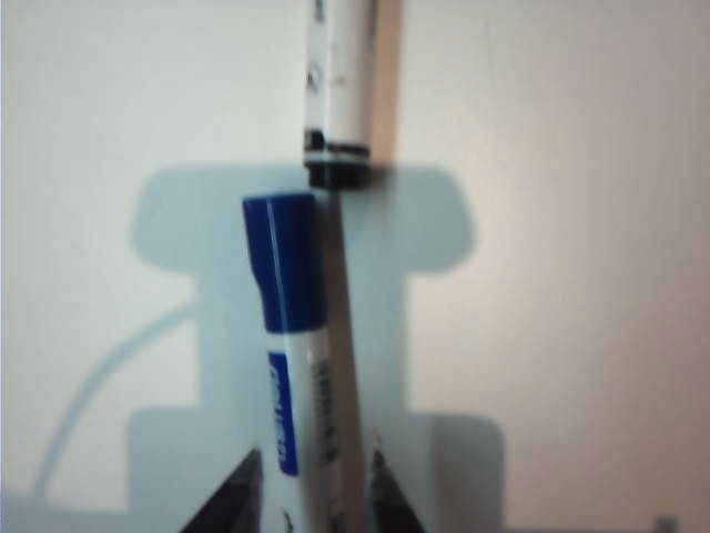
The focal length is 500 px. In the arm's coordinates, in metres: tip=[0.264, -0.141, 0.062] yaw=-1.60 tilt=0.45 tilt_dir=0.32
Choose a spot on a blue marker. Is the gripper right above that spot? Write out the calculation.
Blue marker: pixel (293, 368)
Where the gripper would land: (344, 416)
Error right in the image ≈ -0.011 m
Error up in the image ≈ 0.013 m
Image right, in the arm's axes = (cos(yaw), sin(yaw)) = (cos(-1.60), sin(-1.60)) = (-0.029, -1.000)
Image up, in the arm's axes = (-sin(yaw), cos(yaw)) = (1.000, -0.029)
Move = error right · image right + error up · image up = -0.011 · (-0.029, -1.000) + 0.013 · (1.000, -0.029) = (0.013, 0.011) m
Target = tip + move = (0.264, -0.141) + (0.013, 0.011) = (0.277, -0.130) m
Length of the move = √(0.013² + 0.011²) = 0.017 m
Lined up (within 0.02 m)? 0.017 < 0.02, so yes
